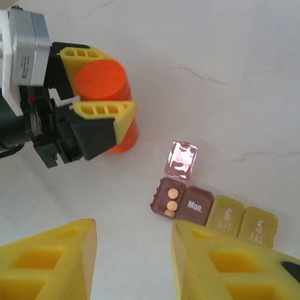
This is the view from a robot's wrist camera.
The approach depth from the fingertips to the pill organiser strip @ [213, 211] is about 12.7 cm.
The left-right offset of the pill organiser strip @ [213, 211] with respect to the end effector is 7.7 cm right.
